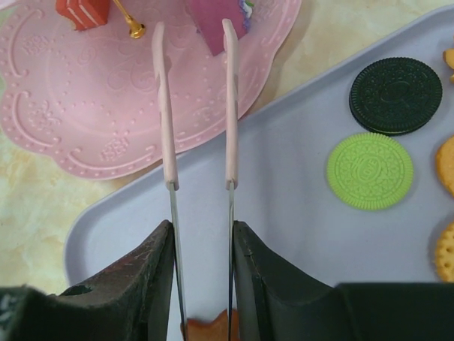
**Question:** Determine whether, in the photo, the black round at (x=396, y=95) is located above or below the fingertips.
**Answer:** Above.

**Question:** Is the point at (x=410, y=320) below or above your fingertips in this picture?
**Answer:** Below.

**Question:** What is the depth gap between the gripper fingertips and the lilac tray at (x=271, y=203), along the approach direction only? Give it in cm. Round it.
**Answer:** 4 centimetres.

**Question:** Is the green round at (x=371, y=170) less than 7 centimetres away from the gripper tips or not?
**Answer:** No.

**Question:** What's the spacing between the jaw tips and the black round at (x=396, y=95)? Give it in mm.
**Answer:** 130 millimetres.

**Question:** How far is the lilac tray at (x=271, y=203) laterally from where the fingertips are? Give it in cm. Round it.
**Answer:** Right 4 centimetres.

